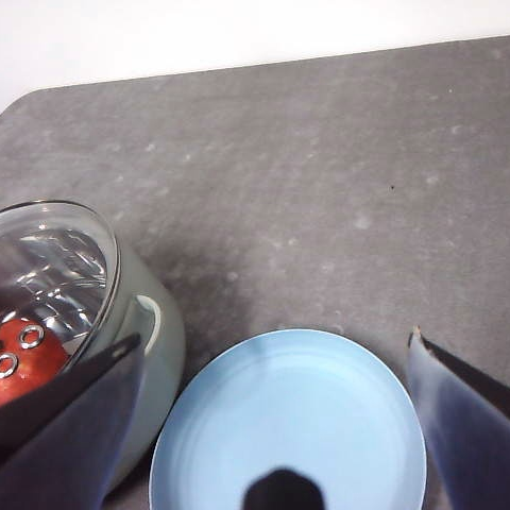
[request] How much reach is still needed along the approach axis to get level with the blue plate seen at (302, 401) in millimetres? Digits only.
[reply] 199
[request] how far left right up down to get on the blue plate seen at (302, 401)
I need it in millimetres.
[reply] right 21 and down 176
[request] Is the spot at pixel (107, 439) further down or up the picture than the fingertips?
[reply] down
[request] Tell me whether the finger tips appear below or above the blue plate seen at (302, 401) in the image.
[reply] above
